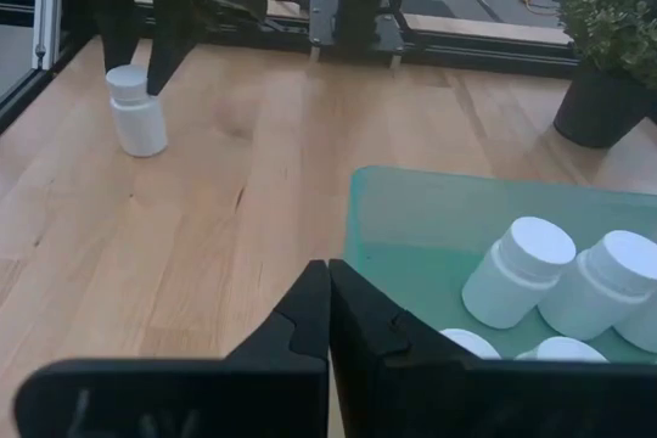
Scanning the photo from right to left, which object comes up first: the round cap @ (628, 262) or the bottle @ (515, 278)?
The round cap
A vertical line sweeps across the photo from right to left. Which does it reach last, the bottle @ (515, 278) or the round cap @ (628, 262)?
The bottle
